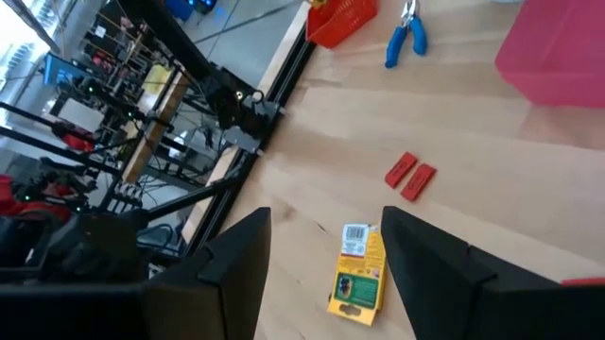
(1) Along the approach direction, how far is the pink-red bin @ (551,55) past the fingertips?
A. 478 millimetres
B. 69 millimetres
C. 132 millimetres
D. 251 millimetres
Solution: D.
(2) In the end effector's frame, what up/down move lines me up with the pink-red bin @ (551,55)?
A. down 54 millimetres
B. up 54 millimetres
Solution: B.
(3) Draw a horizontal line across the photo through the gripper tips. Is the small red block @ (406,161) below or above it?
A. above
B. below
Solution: A.
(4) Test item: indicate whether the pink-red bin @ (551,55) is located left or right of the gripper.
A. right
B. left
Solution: A.
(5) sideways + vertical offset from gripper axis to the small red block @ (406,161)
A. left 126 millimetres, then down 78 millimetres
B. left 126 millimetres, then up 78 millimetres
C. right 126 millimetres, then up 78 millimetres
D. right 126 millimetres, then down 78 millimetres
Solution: D.
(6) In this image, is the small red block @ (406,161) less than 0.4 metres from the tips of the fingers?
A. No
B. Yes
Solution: B.
